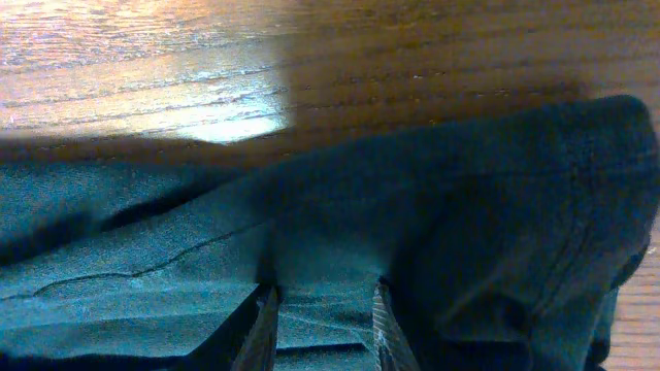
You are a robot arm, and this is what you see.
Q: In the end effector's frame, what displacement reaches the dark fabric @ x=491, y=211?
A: right: 39 mm, up: 32 mm, back: 2 mm
